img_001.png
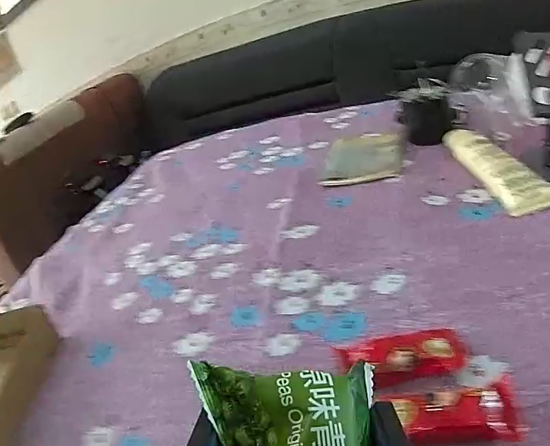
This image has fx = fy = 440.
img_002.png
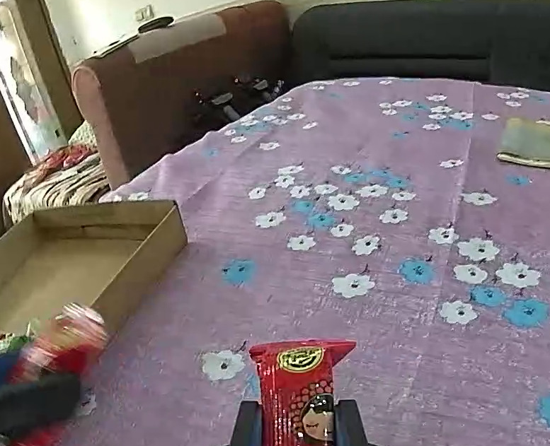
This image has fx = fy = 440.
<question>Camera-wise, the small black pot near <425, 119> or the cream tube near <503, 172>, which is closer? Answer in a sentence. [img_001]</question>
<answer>Of the small black pot near <425, 119> and the cream tube near <503, 172>, the one in front from the camera's view is the cream tube.</answer>
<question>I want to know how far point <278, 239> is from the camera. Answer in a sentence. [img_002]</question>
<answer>From where the picture was taken, point <278, 239> is about 33.2 centimeters away.</answer>
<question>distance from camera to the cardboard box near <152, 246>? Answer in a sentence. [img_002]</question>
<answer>Looking through the camera, the cardboard box near <152, 246> is about 32.0 centimeters away.</answer>
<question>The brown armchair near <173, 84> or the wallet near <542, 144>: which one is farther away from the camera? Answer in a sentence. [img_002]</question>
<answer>Between the brown armchair near <173, 84> and the wallet near <542, 144>, the object deeper in the scene is the brown armchair.</answer>
